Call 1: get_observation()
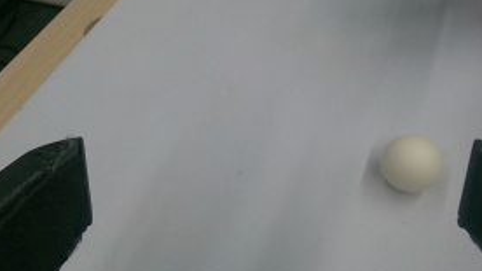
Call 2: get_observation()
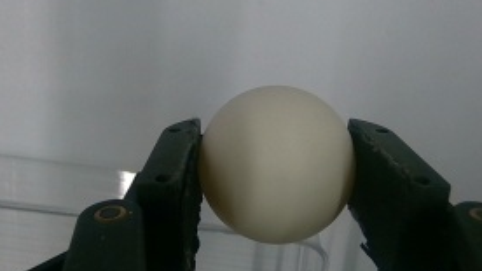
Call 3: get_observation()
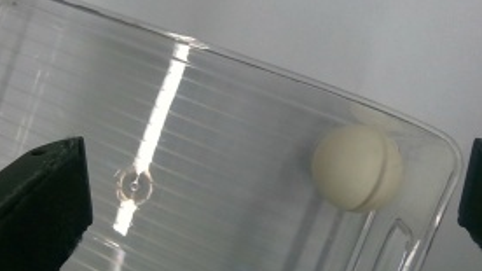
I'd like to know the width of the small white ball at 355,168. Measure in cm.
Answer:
Approximately 4.0 cm.
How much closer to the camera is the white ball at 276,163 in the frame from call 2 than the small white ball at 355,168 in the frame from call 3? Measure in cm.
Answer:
8.8 cm.
